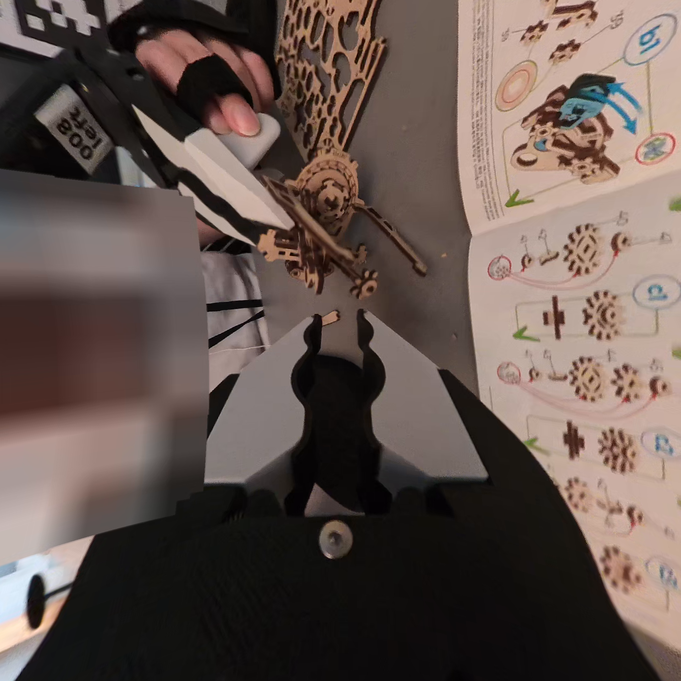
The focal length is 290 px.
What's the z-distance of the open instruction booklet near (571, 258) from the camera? The open instruction booklet near (571, 258) sits about 0.103 metres away.
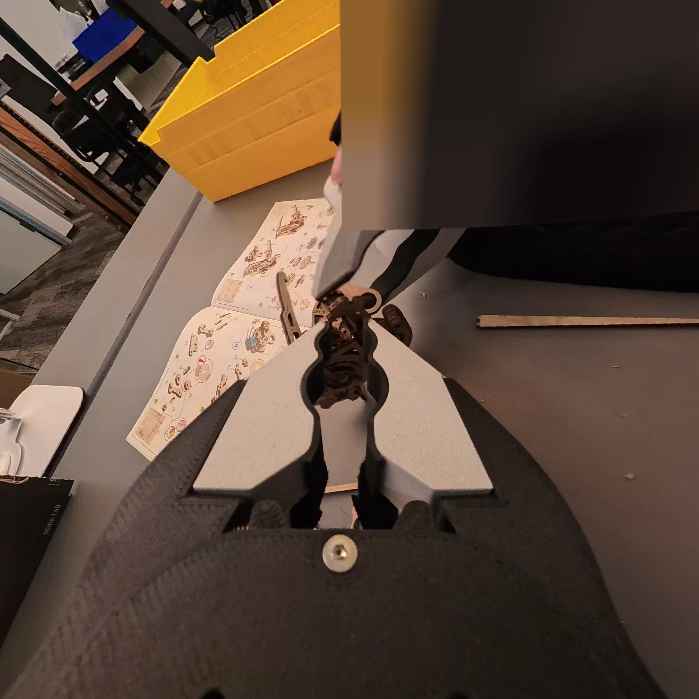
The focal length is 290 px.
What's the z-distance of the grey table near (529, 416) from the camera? The grey table near (529, 416) sits about 0.155 metres away.
